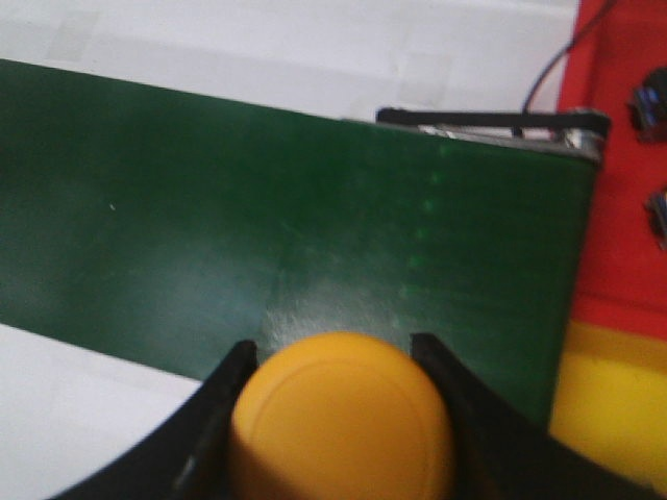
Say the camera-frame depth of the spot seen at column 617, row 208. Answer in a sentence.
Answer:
From the viewpoint of this photo, the spot seen at column 617, row 208 is 0.297 m away.
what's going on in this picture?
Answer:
a rounded orange thing with dark parts on either side is in front of a long dark green surface, with white around it and red and yellow areas on the right.
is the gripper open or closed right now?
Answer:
it's hard to tell, since the rounded orange thing in front hides the space between the dark parts beside it.
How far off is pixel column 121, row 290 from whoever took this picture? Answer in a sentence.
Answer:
Measured from the camera, pixel column 121, row 290 is 0.254 m away.
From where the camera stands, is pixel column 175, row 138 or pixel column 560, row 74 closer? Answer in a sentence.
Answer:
Of the two, pixel column 175, row 138 and pixel column 560, row 74, the one nearest the camera is pixel column 175, row 138.
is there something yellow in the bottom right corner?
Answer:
yes, there's a yellow area there.
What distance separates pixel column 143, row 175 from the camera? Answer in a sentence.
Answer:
In camera coordinates, pixel column 143, row 175 has a depth of 0.273 m.
